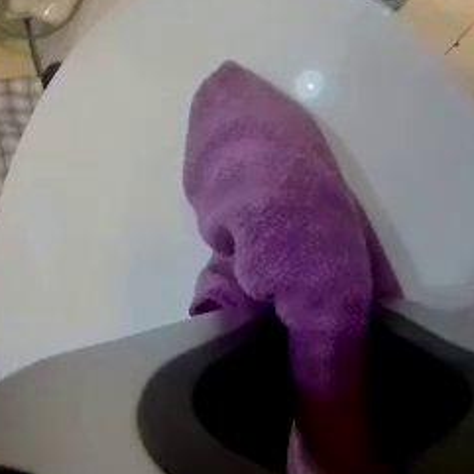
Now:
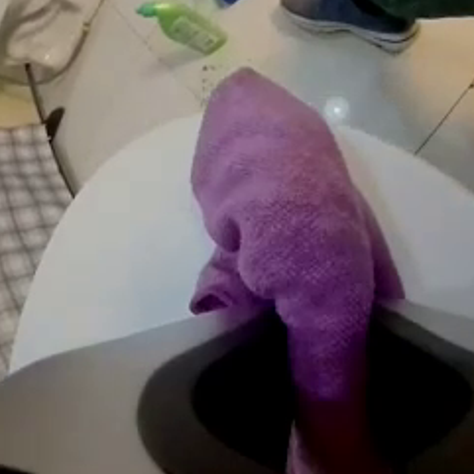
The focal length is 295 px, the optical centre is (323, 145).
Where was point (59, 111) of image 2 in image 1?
[56, 65]
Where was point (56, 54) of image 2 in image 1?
[55, 9]
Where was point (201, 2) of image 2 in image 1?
out of view
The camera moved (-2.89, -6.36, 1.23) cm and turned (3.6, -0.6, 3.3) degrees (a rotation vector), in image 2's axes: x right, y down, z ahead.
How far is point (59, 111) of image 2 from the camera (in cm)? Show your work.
Same point in image 1: (56, 65)
Lens distortion: too large to triangulate
Estimated depth: about 94.6 cm
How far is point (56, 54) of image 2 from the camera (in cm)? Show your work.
Same point in image 1: (55, 9)
Lens distortion: too large to triangulate
Estimated depth: about 92.0 cm
